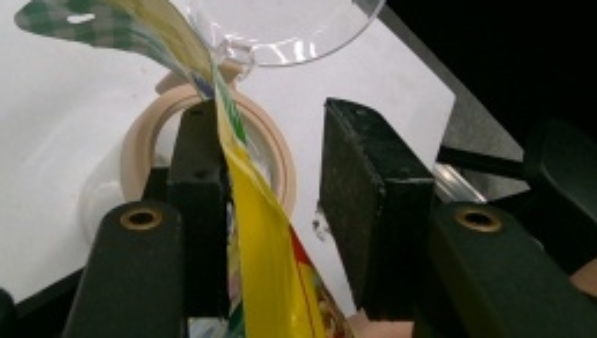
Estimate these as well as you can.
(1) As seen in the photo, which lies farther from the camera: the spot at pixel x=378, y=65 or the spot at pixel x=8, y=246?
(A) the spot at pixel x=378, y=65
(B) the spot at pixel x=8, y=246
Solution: (A) the spot at pixel x=378, y=65
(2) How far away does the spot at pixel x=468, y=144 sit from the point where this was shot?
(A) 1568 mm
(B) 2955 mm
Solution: (A) 1568 mm
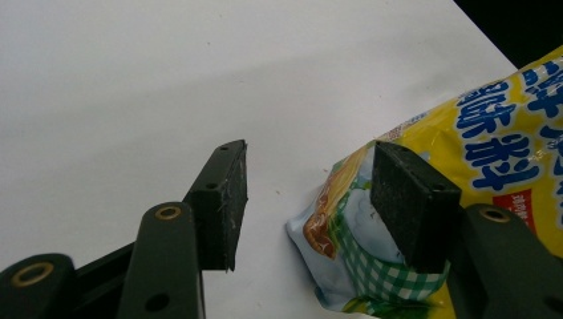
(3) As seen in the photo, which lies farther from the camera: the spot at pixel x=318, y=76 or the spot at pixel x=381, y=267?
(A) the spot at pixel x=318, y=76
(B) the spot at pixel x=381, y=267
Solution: (A) the spot at pixel x=318, y=76
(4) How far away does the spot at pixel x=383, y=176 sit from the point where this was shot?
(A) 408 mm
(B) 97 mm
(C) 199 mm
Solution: (B) 97 mm
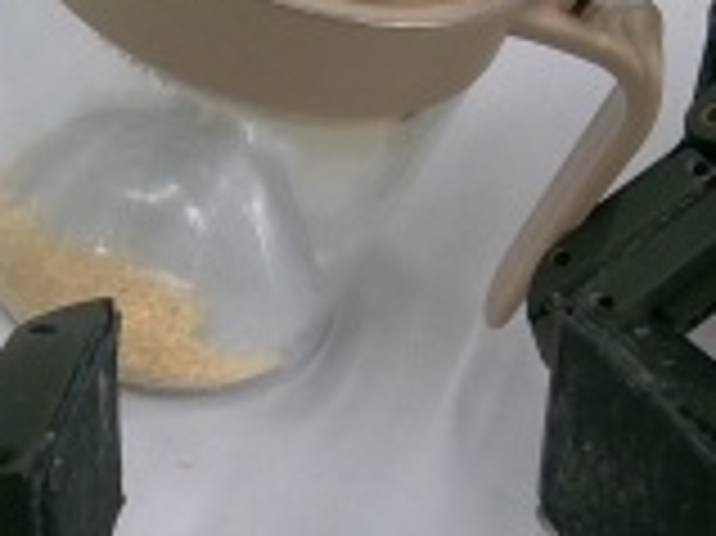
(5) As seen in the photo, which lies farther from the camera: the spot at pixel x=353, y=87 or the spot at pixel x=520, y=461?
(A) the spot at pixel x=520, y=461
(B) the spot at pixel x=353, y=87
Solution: (A) the spot at pixel x=520, y=461
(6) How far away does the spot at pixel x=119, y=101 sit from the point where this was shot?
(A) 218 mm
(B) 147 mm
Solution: (B) 147 mm
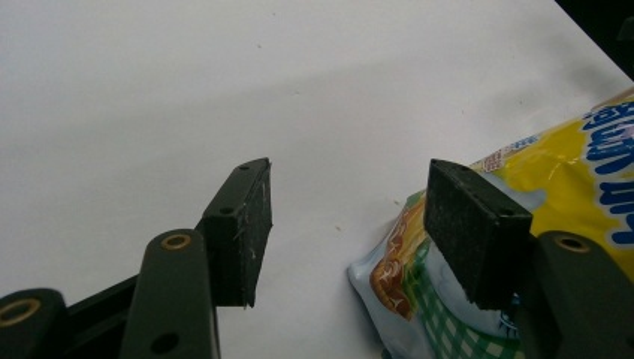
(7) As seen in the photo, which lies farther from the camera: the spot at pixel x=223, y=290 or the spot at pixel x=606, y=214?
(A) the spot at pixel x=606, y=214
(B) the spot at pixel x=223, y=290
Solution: (A) the spot at pixel x=606, y=214
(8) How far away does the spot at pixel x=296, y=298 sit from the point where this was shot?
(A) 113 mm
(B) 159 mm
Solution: (B) 159 mm
